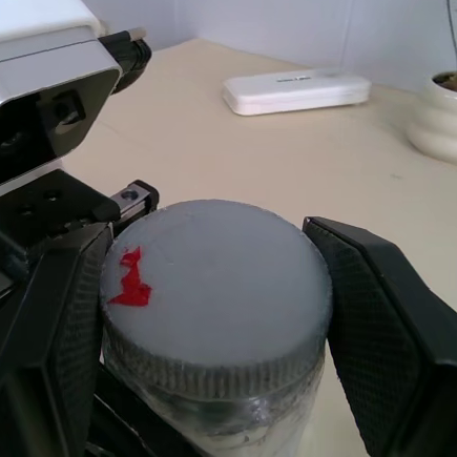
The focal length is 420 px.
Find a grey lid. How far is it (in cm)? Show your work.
Position in the image: (214, 286)
Opposite edges: (101, 299), (330, 299)
Apparent size = 330 - 101 = 229 px
Real size ≈ 4.5 cm
Distance from the camera = focal length · real size / apparent size = 420 · 4.5 / 229 = 8.3 cm
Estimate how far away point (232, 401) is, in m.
0.07
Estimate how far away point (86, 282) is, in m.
0.08
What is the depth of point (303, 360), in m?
0.07
